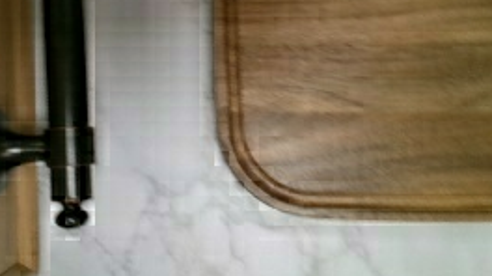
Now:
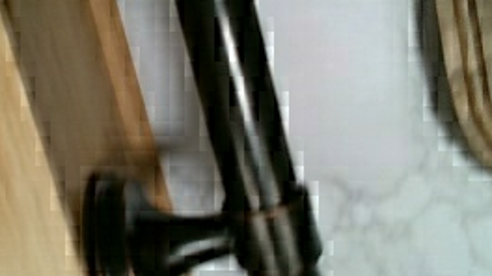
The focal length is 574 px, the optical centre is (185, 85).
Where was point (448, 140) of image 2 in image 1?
[224, 163]
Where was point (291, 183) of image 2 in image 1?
[85, 123]
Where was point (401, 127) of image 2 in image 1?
[196, 149]
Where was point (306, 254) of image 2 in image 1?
[83, 159]
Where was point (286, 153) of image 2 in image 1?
[84, 106]
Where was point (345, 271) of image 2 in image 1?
[145, 245]
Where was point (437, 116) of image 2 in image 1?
[219, 145]
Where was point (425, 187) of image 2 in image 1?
[206, 193]
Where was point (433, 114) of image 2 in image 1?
[216, 144]
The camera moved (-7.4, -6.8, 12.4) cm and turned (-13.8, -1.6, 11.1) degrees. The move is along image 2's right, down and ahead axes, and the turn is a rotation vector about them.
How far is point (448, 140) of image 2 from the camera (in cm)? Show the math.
In image 1: (224, 163)
Lens distortion: small
With the camera's turn undone = (224, 163) rotated by (13.8, 1.6, -11.1) degrees = (241, 14)
Parallax in x = 241 − 448 = -207 px
Pixels from centre = 241 − 185 = 56 px
Depth = (focal length × move right − pixels from centre × move ahead) / parallax = (574 × (-7.4) − 56 × 12.4) / (-207) = (-4247.6 − 694.4) / (-207) = -4942 / (-207) = 23.9 cm
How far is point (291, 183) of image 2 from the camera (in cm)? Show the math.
In image 1: (85, 123)
Lens distortion: small
With the camera's turn undone = (85, 123) rotated by (13.8, 1.6, -11.1) degrees = (96, 2)
Parallax in x = 96 − 291 = -195 px
Pixels from centre = 96 − 185 = -89 px
Depth = (focal length × move right − pixels from centre × move ahead) / parallax = (574 × (-7.4) − (-89) × 12.4) / (-195) = (-4247.6 − (-1103.6)) / (-195) = -3144 / (-195) = 16.1 cm
